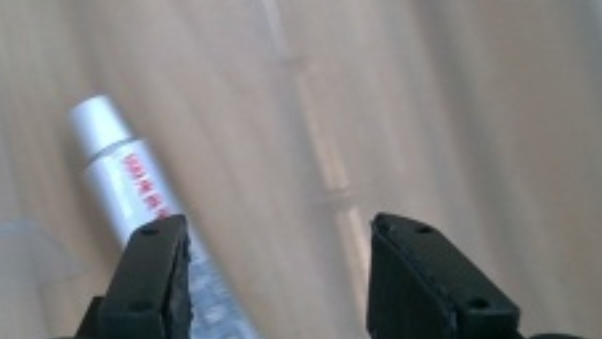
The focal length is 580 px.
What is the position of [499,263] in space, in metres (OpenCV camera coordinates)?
(0.067, 0.033, 0.204)

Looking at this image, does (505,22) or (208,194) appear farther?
(505,22)

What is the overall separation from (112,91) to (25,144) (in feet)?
0.107

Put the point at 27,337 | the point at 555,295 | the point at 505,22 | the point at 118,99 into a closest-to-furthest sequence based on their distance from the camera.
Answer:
the point at 27,337
the point at 118,99
the point at 555,295
the point at 505,22

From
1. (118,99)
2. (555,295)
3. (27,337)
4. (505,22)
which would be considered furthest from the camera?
(505,22)

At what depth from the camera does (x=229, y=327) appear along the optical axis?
158mm

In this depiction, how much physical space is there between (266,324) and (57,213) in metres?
0.075

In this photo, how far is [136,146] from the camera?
0.529 ft

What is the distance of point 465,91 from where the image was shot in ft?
0.709

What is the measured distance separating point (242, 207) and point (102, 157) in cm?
5.0

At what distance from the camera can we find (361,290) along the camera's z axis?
19.0cm

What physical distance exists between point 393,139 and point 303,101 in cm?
3.4

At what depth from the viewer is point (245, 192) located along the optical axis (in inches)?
7.41

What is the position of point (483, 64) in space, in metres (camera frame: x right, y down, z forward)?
(0.065, -0.037, 0.220)

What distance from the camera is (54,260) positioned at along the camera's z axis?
169mm

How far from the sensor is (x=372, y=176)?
200 millimetres

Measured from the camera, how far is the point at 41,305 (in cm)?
16.5

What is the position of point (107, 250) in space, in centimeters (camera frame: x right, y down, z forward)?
(-6.1, 2.5, 17.3)

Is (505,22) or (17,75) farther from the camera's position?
(505,22)

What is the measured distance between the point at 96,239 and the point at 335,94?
0.308 feet

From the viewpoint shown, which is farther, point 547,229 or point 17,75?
point 547,229

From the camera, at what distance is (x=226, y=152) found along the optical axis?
190 mm

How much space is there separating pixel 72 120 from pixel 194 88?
0.044m
